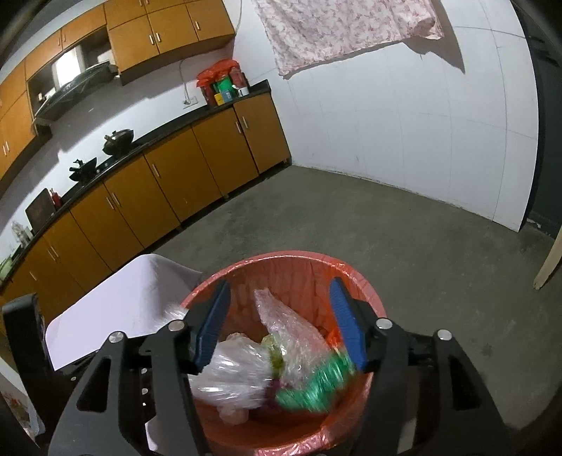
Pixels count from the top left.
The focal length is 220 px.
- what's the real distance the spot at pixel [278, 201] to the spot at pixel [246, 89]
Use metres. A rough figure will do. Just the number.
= 1.13
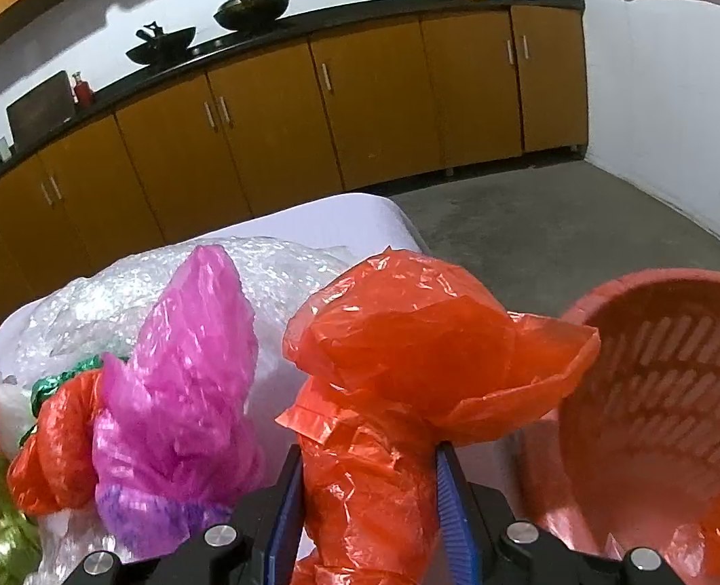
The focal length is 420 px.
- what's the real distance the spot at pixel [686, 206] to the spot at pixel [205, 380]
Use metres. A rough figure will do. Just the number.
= 1.66
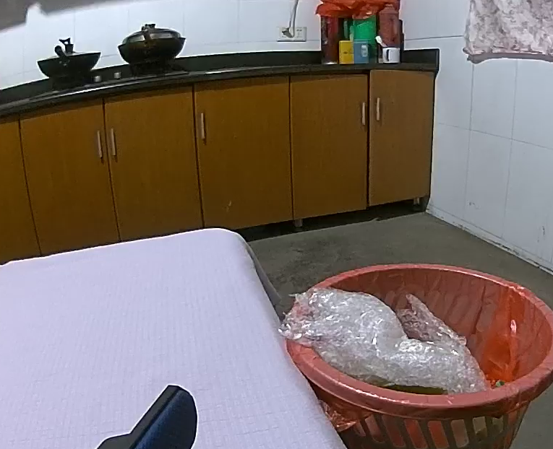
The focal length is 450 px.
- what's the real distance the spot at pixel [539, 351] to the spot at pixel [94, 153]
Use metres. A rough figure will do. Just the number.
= 1.72
